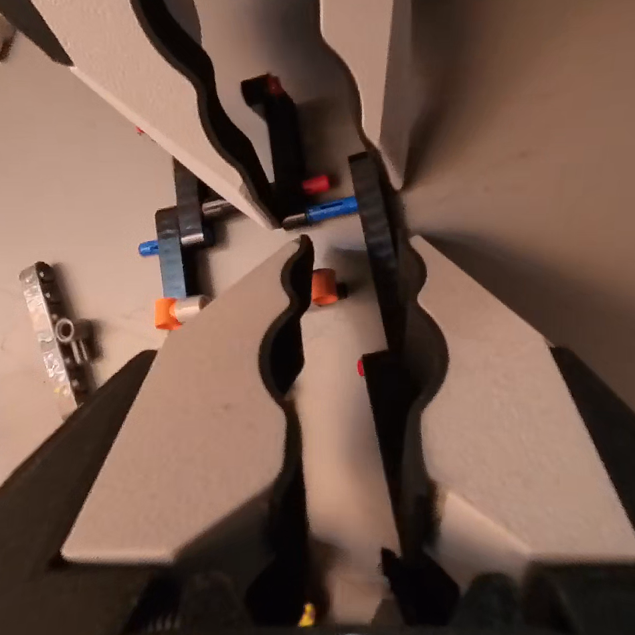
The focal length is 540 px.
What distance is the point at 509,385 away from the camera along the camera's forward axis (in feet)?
0.277

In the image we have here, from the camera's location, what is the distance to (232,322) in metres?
0.102

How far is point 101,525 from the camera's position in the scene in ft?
0.226

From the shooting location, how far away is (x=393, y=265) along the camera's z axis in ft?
0.481

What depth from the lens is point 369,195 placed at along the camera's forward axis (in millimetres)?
148

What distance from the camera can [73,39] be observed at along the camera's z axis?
4.46 inches

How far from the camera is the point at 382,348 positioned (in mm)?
153

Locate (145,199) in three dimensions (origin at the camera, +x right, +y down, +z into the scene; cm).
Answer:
(-5.6, -4.0, 18.3)

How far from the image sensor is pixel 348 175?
158mm

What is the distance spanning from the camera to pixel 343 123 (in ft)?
0.522
